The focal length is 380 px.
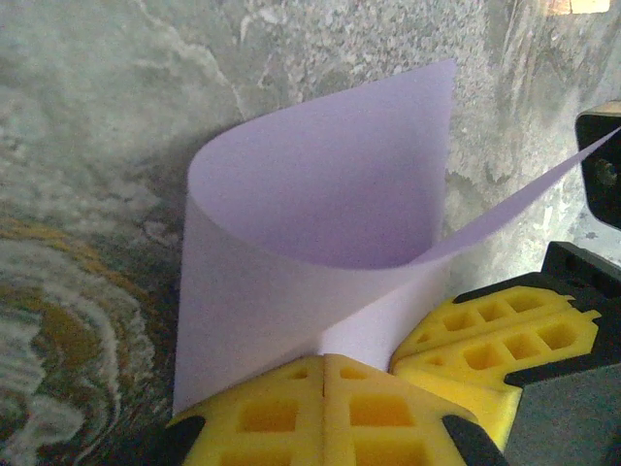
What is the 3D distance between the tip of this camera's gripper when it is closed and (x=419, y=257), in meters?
0.045

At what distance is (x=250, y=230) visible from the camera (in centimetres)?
6.4

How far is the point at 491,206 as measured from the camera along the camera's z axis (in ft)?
0.561

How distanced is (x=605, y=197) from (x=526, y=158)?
0.064 metres

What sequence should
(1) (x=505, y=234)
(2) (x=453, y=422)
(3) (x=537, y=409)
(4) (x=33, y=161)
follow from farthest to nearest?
(1) (x=505, y=234) > (3) (x=537, y=409) > (2) (x=453, y=422) > (4) (x=33, y=161)

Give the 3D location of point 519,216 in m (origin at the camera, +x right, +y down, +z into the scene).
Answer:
(0.119, -0.010, 0.220)

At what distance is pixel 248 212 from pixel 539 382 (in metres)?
0.092

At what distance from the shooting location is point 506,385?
10.3 centimetres

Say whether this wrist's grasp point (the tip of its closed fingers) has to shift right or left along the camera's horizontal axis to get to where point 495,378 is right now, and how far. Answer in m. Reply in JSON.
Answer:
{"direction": "right", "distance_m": 0.049}

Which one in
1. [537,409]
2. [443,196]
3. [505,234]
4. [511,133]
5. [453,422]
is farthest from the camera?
[505,234]

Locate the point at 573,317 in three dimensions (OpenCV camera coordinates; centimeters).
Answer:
(8.2, 2.7, 11.9)

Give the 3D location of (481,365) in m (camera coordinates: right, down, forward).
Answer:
(0.054, 0.043, 0.122)

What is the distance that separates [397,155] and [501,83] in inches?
2.86

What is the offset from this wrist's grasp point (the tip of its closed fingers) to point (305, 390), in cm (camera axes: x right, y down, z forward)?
(-0.3, -0.5, -2.1)

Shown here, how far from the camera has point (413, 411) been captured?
6.5 cm

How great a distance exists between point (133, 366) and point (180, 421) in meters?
0.014

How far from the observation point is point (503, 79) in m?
0.137

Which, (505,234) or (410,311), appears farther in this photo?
(505,234)

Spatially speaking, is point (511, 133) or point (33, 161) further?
point (511, 133)

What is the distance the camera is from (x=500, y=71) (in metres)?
0.133

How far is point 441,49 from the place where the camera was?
0.319 ft

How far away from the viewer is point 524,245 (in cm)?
25.6

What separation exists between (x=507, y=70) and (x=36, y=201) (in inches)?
5.95

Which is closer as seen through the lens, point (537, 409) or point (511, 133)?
point (537, 409)

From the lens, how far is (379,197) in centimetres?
9.2

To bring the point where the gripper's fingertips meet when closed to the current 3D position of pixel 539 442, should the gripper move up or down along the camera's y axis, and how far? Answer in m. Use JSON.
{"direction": "down", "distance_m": 0.025}
